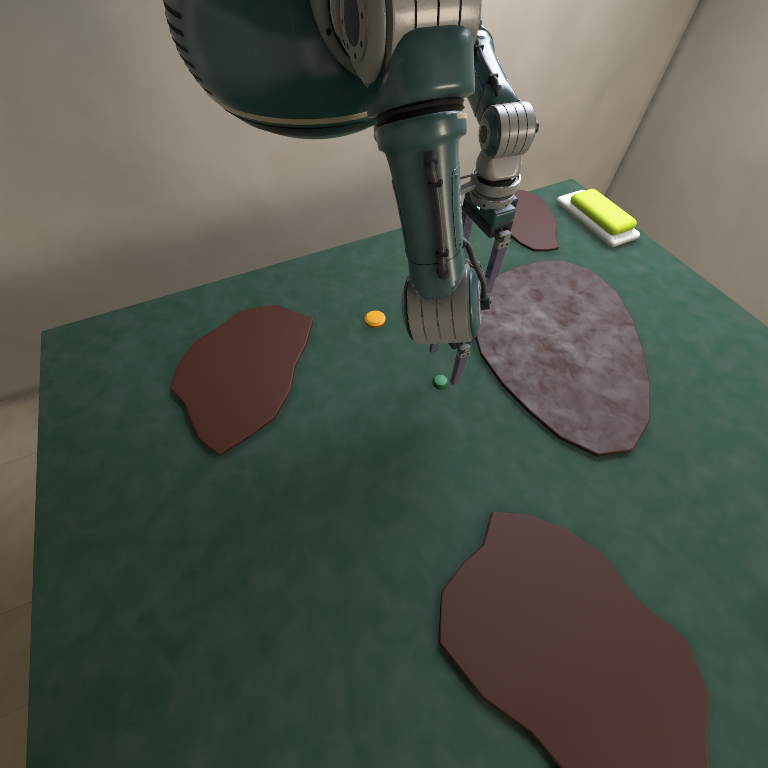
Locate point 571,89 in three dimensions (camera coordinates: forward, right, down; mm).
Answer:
(1775, 850, -1335)

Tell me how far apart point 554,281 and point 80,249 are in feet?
5.345

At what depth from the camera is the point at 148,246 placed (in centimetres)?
152.7

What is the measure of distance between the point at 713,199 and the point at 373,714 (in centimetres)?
252.6

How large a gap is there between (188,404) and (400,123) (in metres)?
0.738

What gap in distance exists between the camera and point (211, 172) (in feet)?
4.657

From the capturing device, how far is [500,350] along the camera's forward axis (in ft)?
3.020

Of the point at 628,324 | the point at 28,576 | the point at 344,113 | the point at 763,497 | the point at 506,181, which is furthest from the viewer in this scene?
the point at 28,576

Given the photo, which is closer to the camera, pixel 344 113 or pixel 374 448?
pixel 344 113

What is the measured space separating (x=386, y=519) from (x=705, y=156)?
2.354 m

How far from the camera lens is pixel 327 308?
3.325 ft

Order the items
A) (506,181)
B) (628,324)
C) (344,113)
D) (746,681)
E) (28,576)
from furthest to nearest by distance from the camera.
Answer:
(28,576) → (628,324) → (746,681) → (506,181) → (344,113)

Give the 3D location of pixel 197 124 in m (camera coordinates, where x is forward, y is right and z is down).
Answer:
(1.292, -0.615, -0.856)

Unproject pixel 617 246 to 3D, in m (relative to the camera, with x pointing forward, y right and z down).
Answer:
(1.145, 0.682, -0.402)

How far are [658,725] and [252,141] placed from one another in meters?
1.807

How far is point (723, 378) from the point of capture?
0.889 metres

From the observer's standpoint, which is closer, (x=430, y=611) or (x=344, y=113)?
(x=344, y=113)

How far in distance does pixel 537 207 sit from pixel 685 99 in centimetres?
141.1

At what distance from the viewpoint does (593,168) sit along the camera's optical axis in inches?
87.59

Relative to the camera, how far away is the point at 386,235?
117.7 centimetres

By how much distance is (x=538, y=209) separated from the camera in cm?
122.9

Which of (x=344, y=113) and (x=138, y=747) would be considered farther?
(x=138, y=747)

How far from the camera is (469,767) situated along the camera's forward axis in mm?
538
